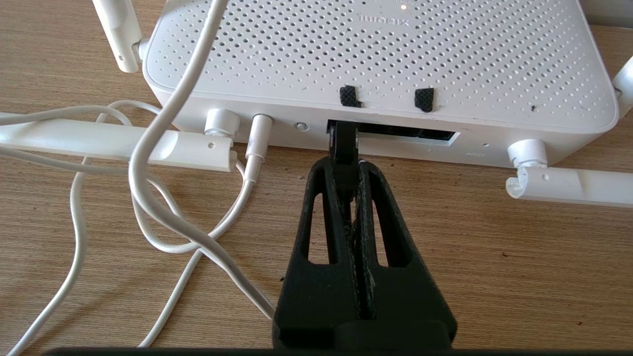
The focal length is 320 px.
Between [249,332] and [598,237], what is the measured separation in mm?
157

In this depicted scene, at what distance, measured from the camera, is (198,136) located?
125mm

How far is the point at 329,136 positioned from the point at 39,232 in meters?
0.130

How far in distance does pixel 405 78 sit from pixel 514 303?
103 mm

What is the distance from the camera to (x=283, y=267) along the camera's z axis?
0.432ft

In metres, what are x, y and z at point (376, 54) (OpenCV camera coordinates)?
(0.024, -0.053, 0.132)

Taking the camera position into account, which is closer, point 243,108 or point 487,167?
point 243,108

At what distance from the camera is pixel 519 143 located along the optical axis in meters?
0.130

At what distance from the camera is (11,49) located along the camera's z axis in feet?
0.578

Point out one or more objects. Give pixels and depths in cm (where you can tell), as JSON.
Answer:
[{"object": "router", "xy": [376, 60], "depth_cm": 12.9}, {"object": "ethernet cable", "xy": [342, 148]}]

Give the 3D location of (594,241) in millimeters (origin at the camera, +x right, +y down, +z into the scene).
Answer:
(125, 26, 142)

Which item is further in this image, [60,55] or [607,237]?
[60,55]

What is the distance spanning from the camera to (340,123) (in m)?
0.128

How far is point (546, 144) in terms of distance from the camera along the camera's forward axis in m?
0.130

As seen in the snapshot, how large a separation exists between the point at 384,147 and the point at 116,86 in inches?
5.55

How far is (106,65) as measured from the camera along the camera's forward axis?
0.171m

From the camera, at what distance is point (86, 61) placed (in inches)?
6.80

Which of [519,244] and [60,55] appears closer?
[519,244]
